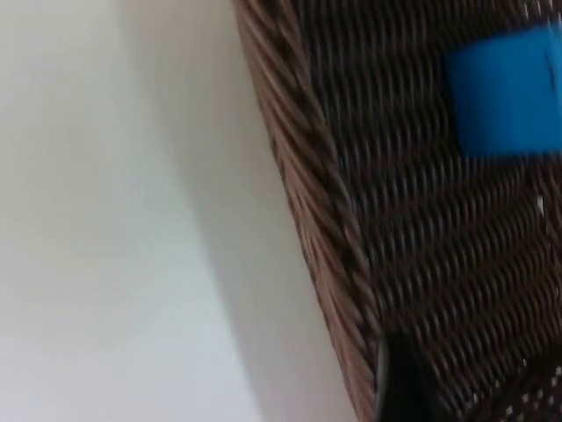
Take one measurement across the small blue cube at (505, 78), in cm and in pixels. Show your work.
Actual size: about 4.9 cm
Endpoints: (503, 36), (509, 154)
Apparent size = sqrt((509 - 503)^2 + (154 - 36)^2) = 118 px
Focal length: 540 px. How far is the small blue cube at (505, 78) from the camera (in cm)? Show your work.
Depth = focal length * actual size / apparent size = 540 * 4.9 / 118 = 22.4 cm
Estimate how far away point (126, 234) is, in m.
0.206
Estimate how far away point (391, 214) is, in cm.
24.8
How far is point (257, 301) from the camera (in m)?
0.232
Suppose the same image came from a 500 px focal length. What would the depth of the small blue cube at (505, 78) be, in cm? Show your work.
Depth = focal length * actual size / apparent size = 500 * 4.9 / 118 = 20.8 cm
